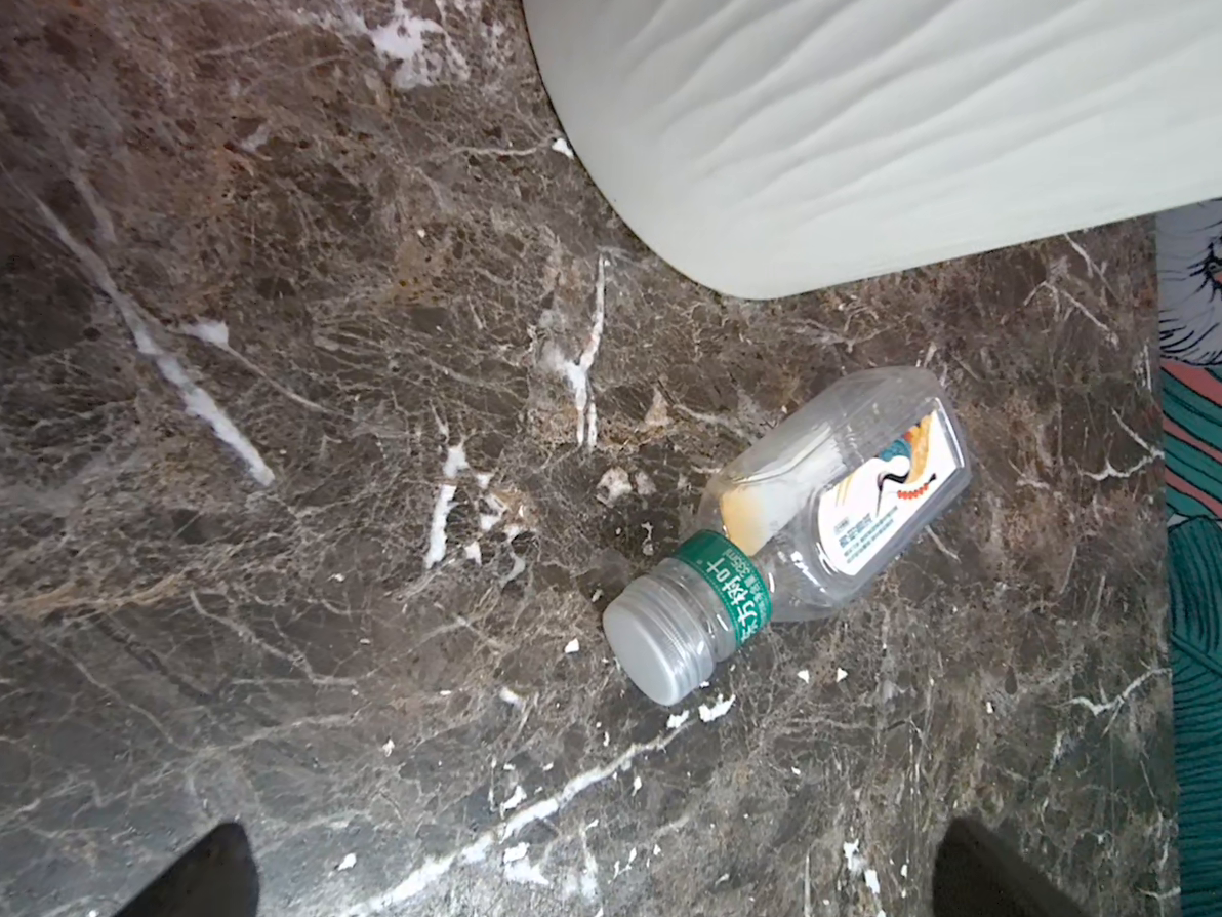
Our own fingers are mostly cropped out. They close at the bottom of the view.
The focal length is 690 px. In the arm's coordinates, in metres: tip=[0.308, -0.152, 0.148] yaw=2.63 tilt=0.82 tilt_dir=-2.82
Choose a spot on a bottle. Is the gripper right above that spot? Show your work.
Bottle: pixel (810, 512)
Going straight down, the gripper lands at: (315, 693)
Error right in the image: about 0.154 m
Error up in the image: about 0.050 m
Image right, in the arm's axes = (cos(yaw), sin(yaw)) = (cos(2.63), sin(2.63)) = (-0.872, 0.490)
Image up, in the arm's axes = (-sin(yaw), cos(yaw)) = (-0.490, -0.872)
Move = error right * image right + error up * image up = 0.154 * (-0.872, 0.490) + 0.050 * (-0.490, -0.872) = (-0.159, 0.032) m
Goal = tip + move = (0.308, -0.152) + (-0.159, 0.032) = (0.149, -0.120) m
Length of the move = sqrt((-0.159)^2 + 0.032^2) = 0.162 m
Lined up (within 0.02 m)? 0.162 >= 0.02, so no
